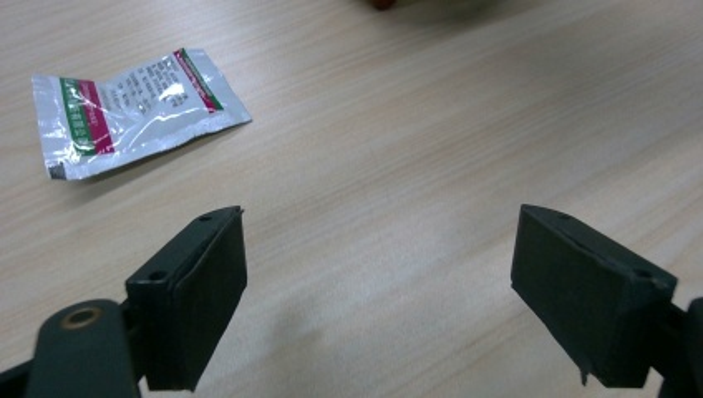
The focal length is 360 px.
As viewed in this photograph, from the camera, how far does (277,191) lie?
0.150 meters

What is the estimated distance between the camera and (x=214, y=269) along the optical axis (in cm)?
7.8

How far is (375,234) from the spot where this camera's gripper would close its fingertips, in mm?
24

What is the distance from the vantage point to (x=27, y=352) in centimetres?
11.3

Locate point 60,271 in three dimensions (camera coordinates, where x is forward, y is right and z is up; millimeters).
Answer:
(135, -110, -27)

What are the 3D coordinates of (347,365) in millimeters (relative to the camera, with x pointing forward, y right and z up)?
(112, -1, -52)

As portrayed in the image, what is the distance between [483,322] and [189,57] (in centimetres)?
19.3

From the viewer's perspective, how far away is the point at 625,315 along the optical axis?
63mm

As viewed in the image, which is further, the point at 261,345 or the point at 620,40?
the point at 620,40

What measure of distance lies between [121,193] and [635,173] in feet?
0.703

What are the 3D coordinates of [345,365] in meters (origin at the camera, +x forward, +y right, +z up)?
(0.112, -0.002, -0.052)

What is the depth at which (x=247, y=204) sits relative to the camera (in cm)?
14.7

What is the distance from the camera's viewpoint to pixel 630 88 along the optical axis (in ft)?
0.560

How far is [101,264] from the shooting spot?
136 millimetres

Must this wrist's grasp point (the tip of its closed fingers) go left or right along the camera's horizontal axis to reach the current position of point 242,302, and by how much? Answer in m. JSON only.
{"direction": "left", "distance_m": 0.047}

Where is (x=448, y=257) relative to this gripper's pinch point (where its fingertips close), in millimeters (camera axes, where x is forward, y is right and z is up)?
(16, 25, -14)

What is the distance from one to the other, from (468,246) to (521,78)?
0.099 meters

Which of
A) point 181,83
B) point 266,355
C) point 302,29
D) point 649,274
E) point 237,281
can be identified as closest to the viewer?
point 649,274

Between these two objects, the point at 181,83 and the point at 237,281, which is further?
the point at 181,83

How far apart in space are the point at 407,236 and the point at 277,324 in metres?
0.055

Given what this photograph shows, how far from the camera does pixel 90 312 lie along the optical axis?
0.203 ft

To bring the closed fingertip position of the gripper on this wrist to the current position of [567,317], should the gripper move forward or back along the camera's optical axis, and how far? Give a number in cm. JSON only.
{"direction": "back", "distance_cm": 3.8}

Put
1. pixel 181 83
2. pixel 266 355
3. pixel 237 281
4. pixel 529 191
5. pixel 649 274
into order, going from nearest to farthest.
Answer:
1. pixel 649 274
2. pixel 237 281
3. pixel 266 355
4. pixel 529 191
5. pixel 181 83

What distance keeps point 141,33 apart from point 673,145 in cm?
28.5

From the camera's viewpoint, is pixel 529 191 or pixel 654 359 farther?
pixel 529 191

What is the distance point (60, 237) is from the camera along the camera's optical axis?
0.143 meters

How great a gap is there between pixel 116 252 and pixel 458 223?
13.2 cm
